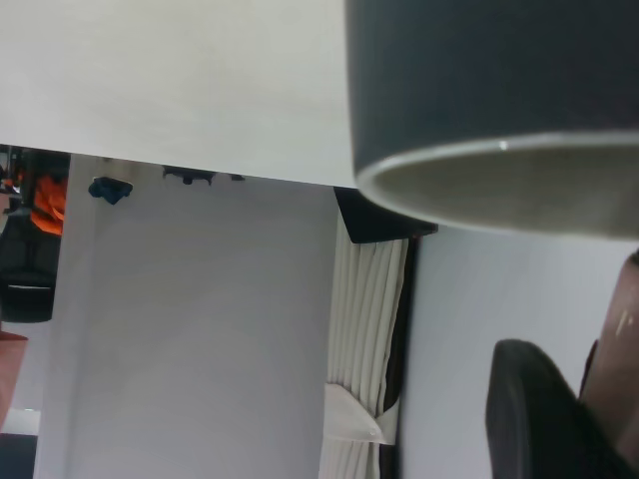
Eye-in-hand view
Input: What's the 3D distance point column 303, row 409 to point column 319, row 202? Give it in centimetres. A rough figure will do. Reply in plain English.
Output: Point column 319, row 202 lies at a distance from point column 303, row 409 of about 48 centimetres.
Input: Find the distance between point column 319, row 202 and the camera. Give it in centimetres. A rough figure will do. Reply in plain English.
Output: From the viewpoint of this photo, point column 319, row 202 is 146 centimetres away.
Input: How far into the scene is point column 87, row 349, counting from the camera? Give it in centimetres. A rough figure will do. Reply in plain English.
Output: Point column 87, row 349 lies at roughly 137 centimetres from the camera.
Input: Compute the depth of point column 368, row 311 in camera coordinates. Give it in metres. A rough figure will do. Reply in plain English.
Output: Point column 368, row 311 lies at roughly 1.22 metres from the camera.
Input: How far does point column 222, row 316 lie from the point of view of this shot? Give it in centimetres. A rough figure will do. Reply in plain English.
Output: The range from the camera to point column 222, row 316 is 140 centimetres.
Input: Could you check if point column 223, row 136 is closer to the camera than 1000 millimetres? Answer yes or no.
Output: yes
